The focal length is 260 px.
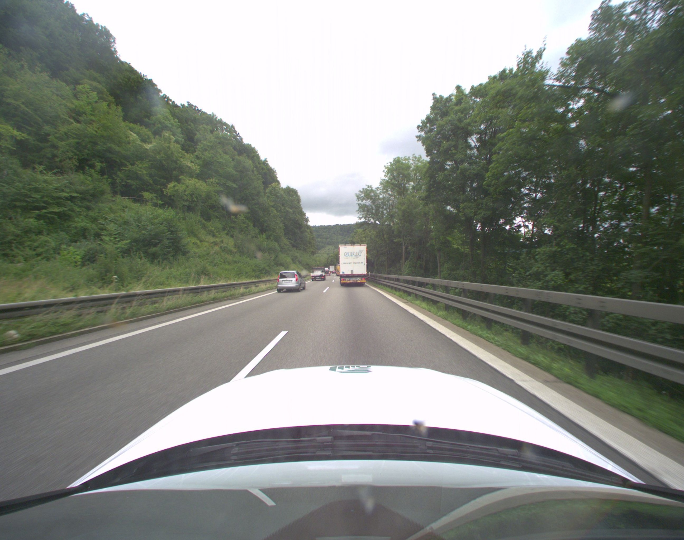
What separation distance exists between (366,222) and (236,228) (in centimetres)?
2337

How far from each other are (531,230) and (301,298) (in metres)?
11.0

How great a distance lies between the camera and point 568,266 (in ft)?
29.3

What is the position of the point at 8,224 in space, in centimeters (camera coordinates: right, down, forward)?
(-2483, -317, 1881)

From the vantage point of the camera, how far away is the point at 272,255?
131 feet

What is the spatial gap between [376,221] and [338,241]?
20.5 metres

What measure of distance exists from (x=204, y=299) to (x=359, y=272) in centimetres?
1333

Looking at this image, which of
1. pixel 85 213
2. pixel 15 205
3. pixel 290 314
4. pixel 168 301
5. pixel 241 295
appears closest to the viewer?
pixel 290 314

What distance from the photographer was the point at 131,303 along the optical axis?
8.44 m

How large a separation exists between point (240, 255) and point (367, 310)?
31.2 metres

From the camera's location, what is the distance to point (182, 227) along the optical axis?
1106 inches

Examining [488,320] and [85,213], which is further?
[85,213]

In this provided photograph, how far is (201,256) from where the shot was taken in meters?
31.0

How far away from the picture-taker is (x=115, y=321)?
24.3ft

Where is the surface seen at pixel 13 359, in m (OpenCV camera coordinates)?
(-5.95, 1.60, 4.57)

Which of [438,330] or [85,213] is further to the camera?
[85,213]

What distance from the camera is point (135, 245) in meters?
22.3

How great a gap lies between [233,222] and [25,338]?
53.4m

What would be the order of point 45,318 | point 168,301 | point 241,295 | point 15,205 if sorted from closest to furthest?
point 45,318
point 168,301
point 241,295
point 15,205

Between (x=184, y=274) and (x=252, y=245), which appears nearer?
(x=184, y=274)

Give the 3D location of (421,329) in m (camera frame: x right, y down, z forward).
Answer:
(1.84, 1.48, 6.27)

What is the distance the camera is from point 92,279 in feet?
41.3

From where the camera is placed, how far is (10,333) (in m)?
5.19
